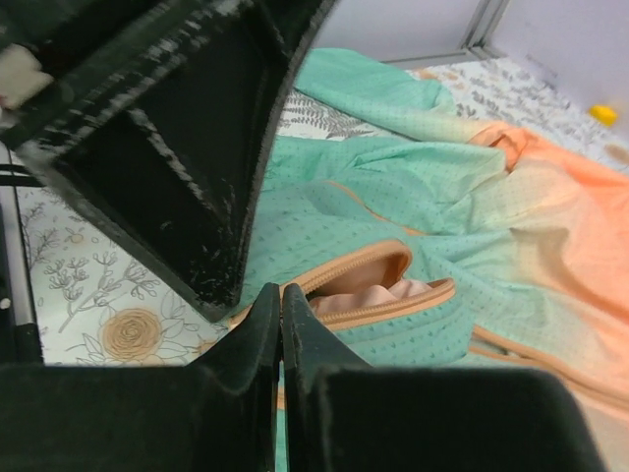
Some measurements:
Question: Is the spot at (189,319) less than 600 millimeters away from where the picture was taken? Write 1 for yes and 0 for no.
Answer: 1

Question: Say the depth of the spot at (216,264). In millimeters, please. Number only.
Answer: 129

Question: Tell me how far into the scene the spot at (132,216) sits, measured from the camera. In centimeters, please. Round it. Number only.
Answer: 11

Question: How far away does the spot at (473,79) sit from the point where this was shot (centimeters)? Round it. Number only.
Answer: 62

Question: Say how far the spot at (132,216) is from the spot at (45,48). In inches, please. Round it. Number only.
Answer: 2

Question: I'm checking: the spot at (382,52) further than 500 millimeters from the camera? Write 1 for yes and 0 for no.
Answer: 1

